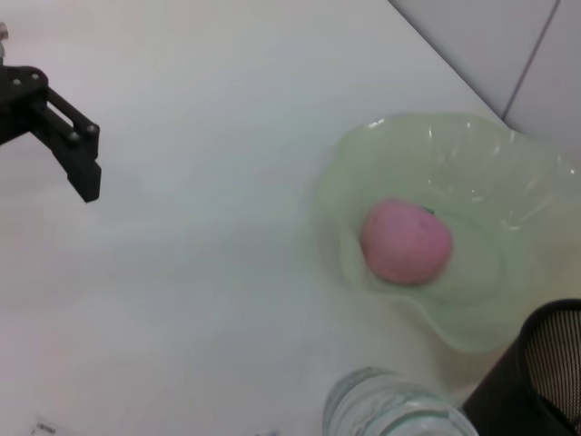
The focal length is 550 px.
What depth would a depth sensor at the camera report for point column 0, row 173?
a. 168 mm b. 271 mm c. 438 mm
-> c
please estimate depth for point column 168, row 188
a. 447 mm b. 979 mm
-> a
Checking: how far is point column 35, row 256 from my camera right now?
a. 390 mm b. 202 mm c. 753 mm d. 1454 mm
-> a
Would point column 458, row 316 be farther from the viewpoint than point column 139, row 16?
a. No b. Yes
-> a
